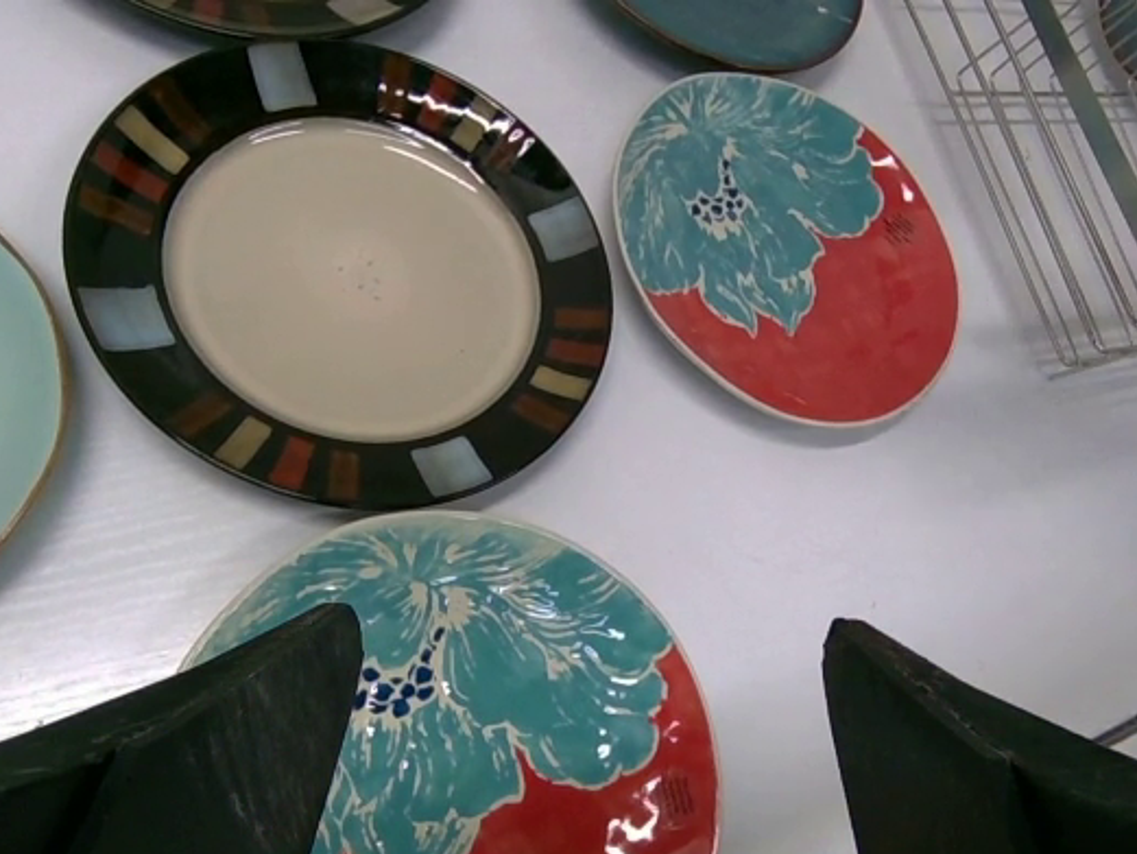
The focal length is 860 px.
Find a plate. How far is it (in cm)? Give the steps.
Position in the image: (339, 271)
Endpoints: (79, 164), (595, 380)
Size in pixels = √((595 − 79)² + (380 − 164)²) = 559 px
Real size ≈ 21.8 cm
Depth = focal length × real size / size in pixels = 860 × 21.8 / 559 = 33.5 cm
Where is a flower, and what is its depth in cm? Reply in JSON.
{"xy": [740, 169], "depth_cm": 47.6}
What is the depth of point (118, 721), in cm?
9.1
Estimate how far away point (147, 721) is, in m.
0.09
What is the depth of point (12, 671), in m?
0.30
